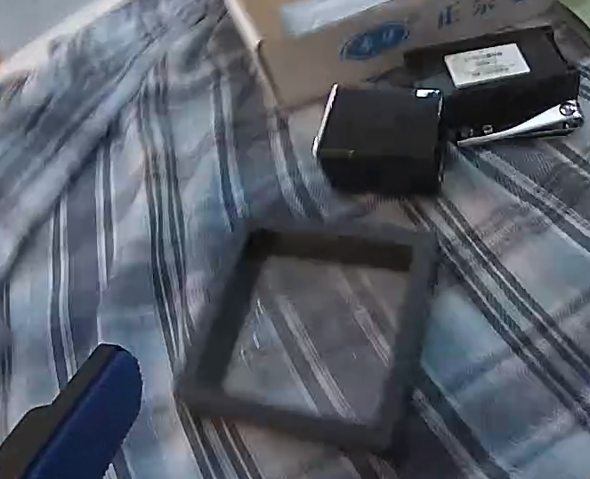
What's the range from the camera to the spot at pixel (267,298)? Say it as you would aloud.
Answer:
Nineteen centimetres
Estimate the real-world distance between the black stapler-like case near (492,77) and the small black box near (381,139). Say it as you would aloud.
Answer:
Six centimetres
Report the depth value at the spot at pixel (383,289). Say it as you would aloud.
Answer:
Eighteen centimetres
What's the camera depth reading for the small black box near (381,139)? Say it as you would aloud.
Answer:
Eighteen centimetres
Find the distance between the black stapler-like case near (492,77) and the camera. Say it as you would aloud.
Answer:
Twenty centimetres
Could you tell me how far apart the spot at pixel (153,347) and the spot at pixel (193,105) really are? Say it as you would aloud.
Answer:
Twelve centimetres
